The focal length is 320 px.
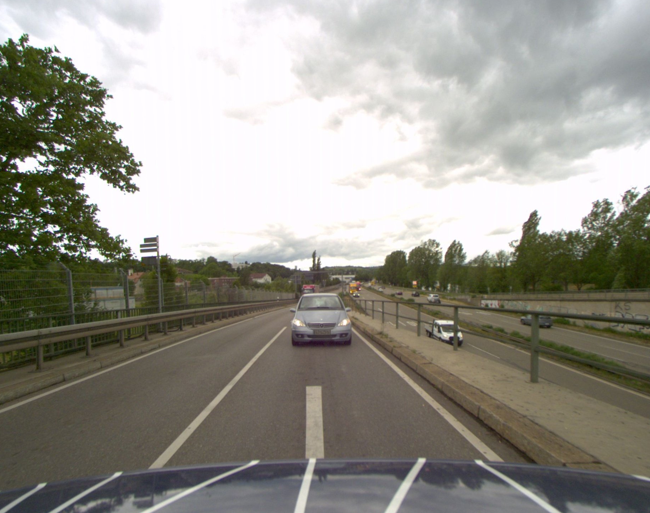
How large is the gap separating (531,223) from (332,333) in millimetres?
84374

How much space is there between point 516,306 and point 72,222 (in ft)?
208

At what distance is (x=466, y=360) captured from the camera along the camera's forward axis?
21.7 ft

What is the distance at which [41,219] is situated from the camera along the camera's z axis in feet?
38.8

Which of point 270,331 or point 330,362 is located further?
point 270,331

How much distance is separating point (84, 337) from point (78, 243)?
7.32 metres

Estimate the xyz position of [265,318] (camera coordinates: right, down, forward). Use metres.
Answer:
(-4.22, 4.40, 22.06)

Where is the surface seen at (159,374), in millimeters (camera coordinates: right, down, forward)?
(-3602, 2545, 6601)

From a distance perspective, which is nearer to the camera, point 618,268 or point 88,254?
point 88,254

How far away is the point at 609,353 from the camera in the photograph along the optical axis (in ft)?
95.0

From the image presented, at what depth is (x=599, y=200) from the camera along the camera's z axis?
57.8m

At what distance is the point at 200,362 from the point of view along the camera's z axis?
7709mm

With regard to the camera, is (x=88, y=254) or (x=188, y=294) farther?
(x=188, y=294)

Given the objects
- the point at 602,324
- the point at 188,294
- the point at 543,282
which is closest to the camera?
the point at 188,294

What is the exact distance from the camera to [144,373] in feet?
22.0

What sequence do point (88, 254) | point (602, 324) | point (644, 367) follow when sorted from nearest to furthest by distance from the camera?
point (88, 254) → point (644, 367) → point (602, 324)

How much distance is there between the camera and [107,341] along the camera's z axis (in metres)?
8.80

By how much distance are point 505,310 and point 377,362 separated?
62.6 metres

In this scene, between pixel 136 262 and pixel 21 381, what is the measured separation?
7.01 meters

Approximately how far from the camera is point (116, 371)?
6930 millimetres

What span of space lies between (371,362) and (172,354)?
5.64 m

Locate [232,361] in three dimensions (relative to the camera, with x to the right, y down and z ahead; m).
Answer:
(-2.36, 2.64, 7.78)

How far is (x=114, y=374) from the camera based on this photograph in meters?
6.59
